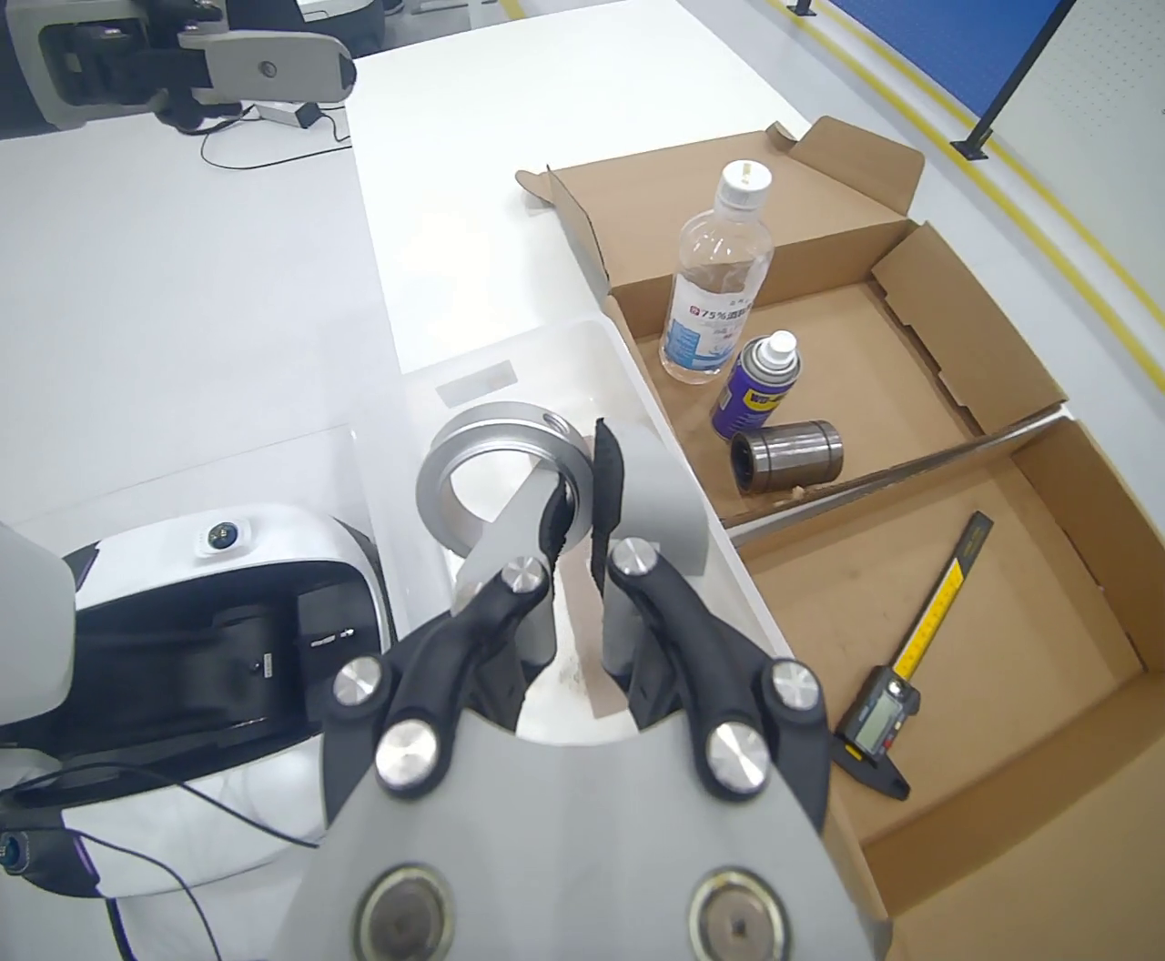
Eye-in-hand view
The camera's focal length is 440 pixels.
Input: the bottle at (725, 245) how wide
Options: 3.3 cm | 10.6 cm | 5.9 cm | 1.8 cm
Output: 5.9 cm
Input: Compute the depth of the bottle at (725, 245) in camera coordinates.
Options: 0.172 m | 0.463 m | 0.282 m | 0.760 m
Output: 0.282 m
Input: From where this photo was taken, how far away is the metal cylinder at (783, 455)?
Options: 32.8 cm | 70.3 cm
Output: 32.8 cm
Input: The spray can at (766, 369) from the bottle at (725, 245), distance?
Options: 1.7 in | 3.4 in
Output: 3.4 in
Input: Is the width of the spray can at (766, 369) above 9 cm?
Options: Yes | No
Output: No
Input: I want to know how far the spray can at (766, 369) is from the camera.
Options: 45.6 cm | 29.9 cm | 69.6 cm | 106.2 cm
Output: 29.9 cm
